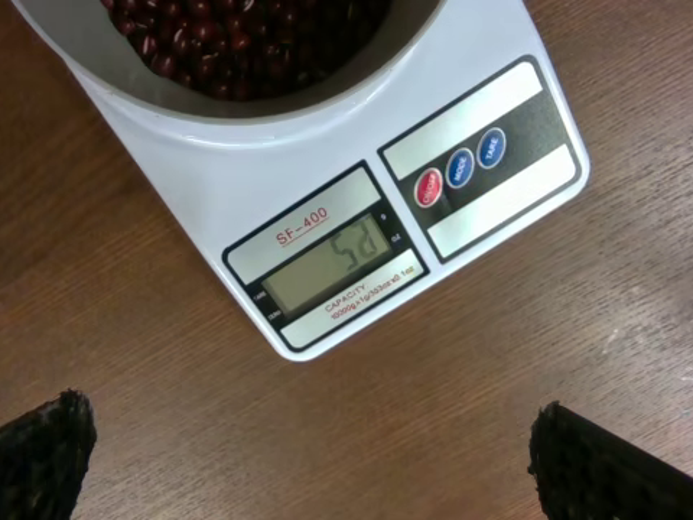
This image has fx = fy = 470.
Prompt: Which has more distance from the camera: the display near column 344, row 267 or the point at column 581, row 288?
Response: The point at column 581, row 288.

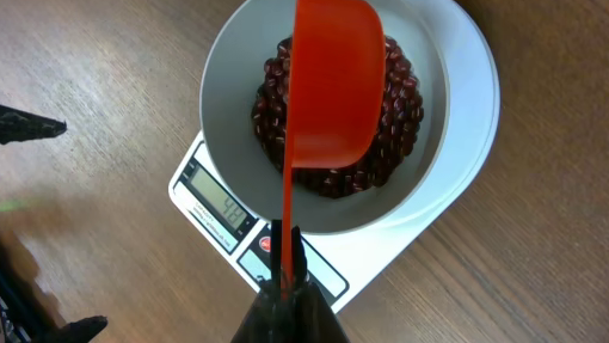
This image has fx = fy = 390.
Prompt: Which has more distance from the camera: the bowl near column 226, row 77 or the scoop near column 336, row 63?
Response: The bowl.

